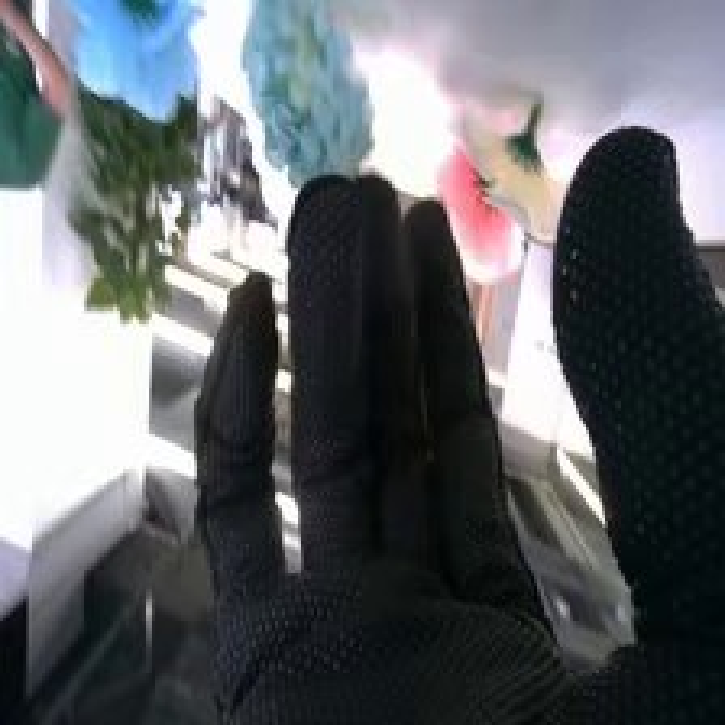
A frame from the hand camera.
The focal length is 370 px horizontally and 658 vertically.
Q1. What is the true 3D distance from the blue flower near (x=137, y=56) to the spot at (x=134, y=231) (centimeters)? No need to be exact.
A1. 299 centimetres

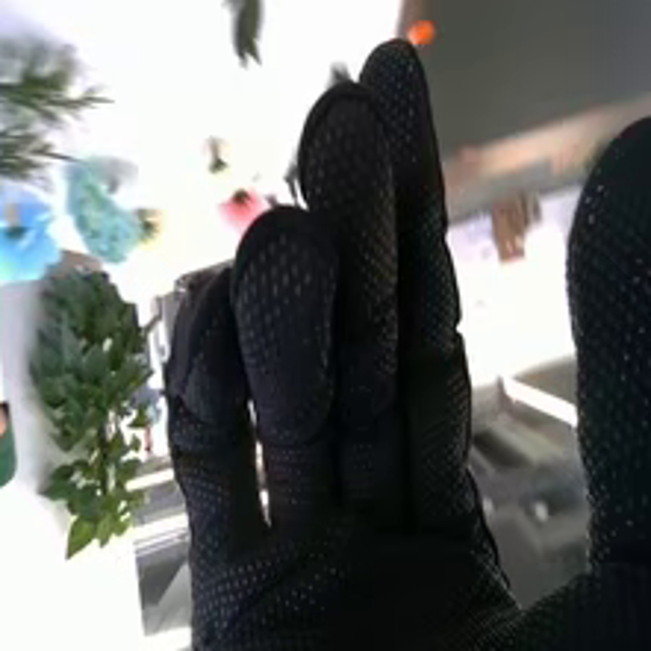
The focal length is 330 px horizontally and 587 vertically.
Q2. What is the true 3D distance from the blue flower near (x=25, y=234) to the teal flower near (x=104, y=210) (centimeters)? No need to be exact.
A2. 7 centimetres

